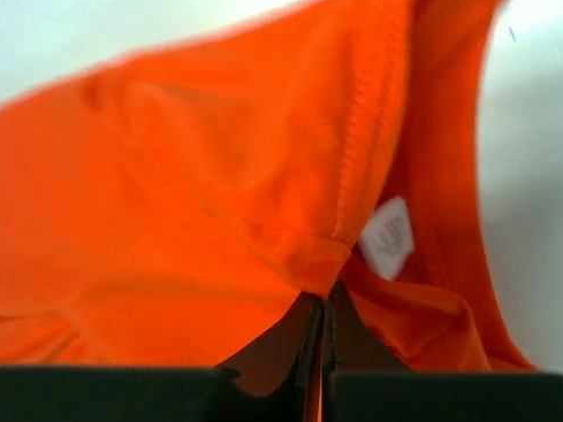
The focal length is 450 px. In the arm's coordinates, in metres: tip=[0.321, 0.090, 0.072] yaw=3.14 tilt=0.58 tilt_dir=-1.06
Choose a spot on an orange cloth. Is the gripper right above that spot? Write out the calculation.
Orange cloth: pixel (174, 190)
Where the gripper would land: (357, 254)
Offset right in the picture ≈ -0.090 m
Offset up in the picture ≈ 0.016 m
Picture right, in the arm's axes = (cos(yaw), sin(yaw)) = (cos(3.14), sin(3.14)) = (-1.000, 0.002)
Picture up, in the arm's axes = (-sin(yaw), cos(yaw)) = (-0.002, -1.000)
Move = offset right × picture right + offset up × picture up = -0.090 × (-1.000, 0.002) + 0.016 × (-0.002, -1.000) = (0.090, -0.016) m
Target = tip + move = (0.321, 0.090) + (0.090, -0.016) = (0.411, 0.074) m
Length of the move = √(0.090² + (-0.016)²) = 0.091 m
Lined up (within 0.02 m)? 0.091 ≥ 0.02, so no
